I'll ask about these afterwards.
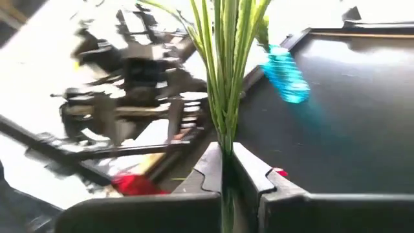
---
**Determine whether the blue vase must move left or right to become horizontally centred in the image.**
left

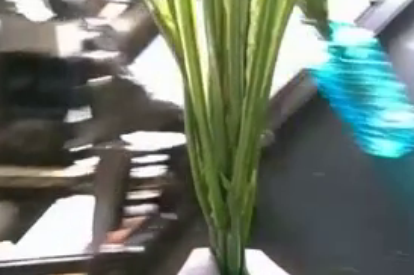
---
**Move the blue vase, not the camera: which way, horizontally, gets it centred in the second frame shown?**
left

